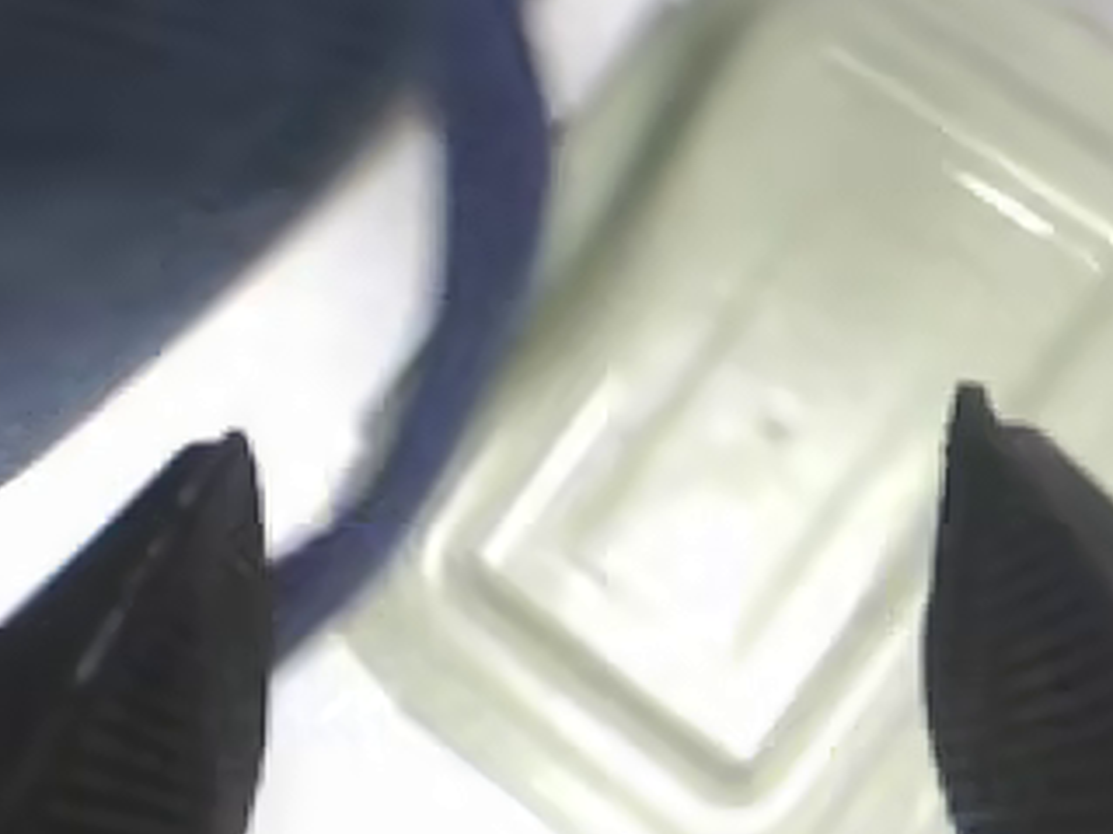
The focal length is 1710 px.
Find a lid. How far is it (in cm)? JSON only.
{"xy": [853, 423], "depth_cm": 24.8}
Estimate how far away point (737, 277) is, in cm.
25.1
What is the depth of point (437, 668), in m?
0.27
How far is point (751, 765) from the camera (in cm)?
25.1
